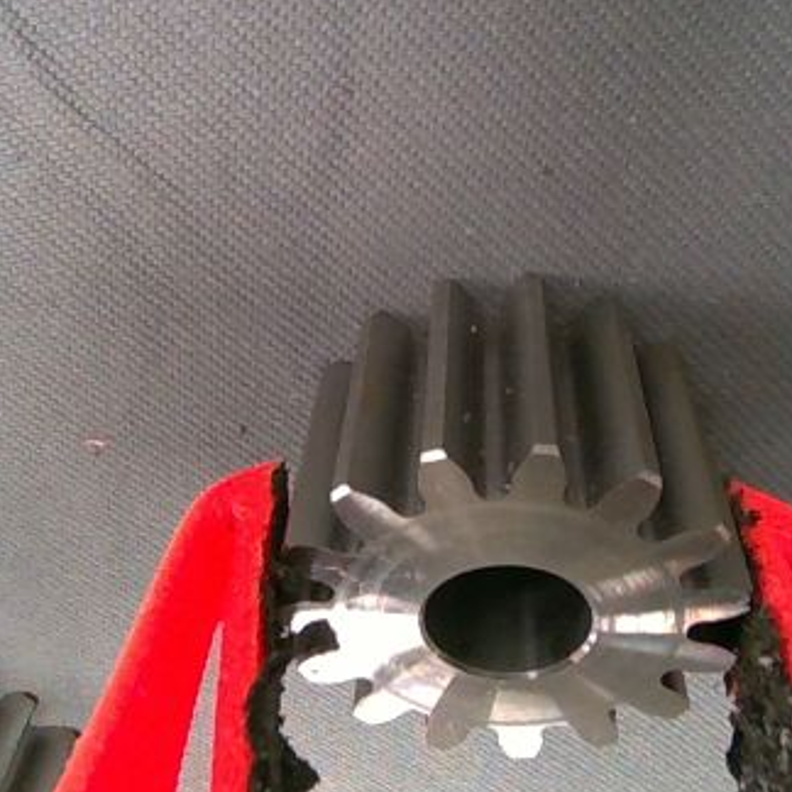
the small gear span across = 0.036 m
